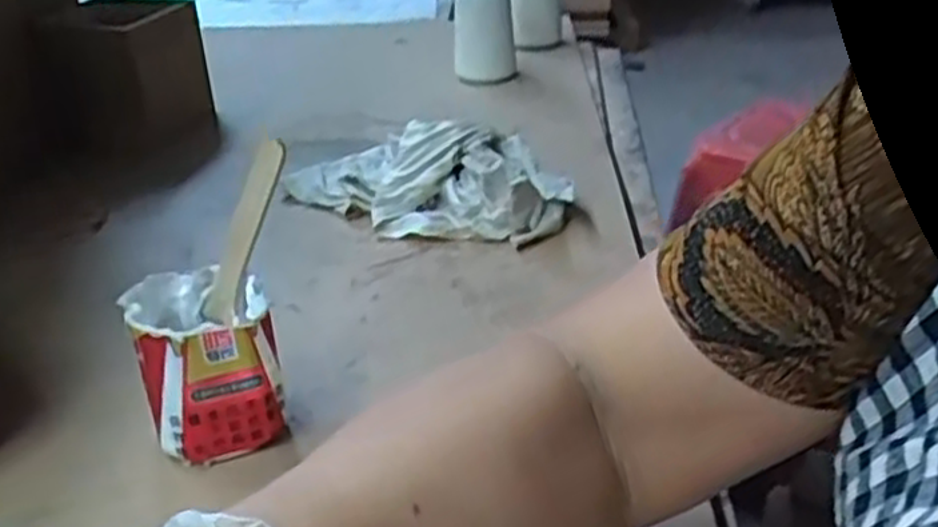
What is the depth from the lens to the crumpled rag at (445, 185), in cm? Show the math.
Edges: (283, 179), (574, 199)
Actual span across the line of sight ≈ 21.9 cm
Span in pixels = √((574 − 283)² + (199 − 179)²) = 292 px
Focal length ≈ 950 px
Distance = focal length × actual span / span in pixels = 950 × 21.9 / 292 = 71.2 cm
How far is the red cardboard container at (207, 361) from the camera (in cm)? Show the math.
Edges: (180, 272), (237, 457)
Actual span across the line of sight ≈ 9.9 cm
Span in pixels = √((237 − 180)² + (457 − 272)²) = 194 px
Distance = focal length × actual span / span in pixels = 950 × 9.9 / 194 = 48.5 cm
